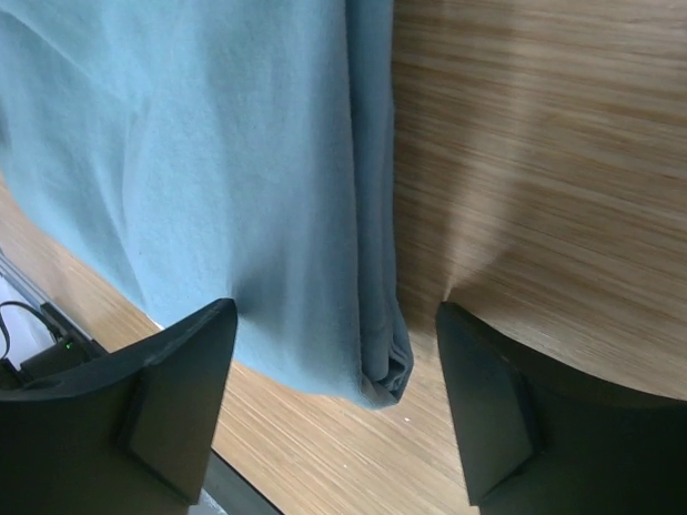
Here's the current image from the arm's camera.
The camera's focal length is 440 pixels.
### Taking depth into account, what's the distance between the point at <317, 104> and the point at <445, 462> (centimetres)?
About 17 cm.

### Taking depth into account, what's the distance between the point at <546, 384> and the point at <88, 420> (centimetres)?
About 8 cm.

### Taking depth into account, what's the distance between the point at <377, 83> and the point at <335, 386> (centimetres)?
About 9 cm.

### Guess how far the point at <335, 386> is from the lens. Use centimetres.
The point at <335, 386> sits about 14 cm away.

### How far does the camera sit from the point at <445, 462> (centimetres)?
The point at <445, 462> sits about 20 cm away.

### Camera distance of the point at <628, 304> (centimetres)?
It's roughly 11 cm from the lens.

